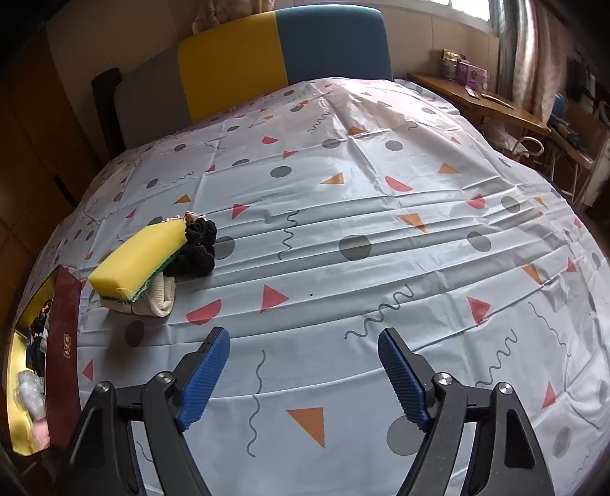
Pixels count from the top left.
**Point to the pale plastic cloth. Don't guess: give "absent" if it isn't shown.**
(381, 244)

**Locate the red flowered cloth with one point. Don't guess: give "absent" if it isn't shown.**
absent

